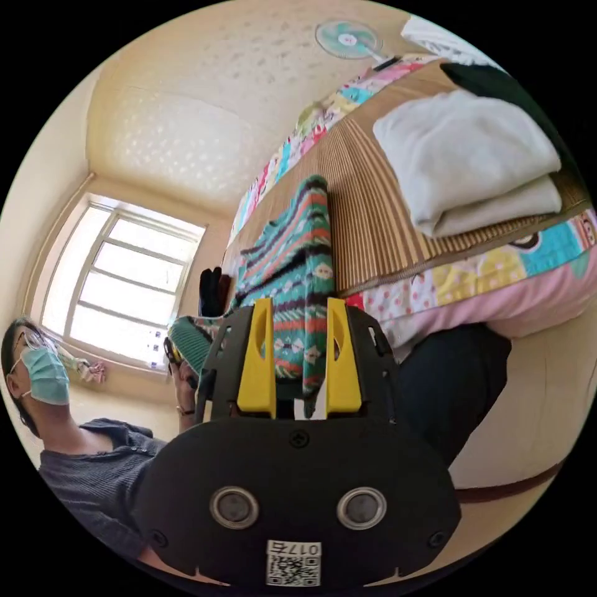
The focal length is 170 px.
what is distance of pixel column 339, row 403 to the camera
0.06m
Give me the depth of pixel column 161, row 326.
1.73m
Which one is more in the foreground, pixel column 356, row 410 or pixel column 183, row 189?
pixel column 356, row 410
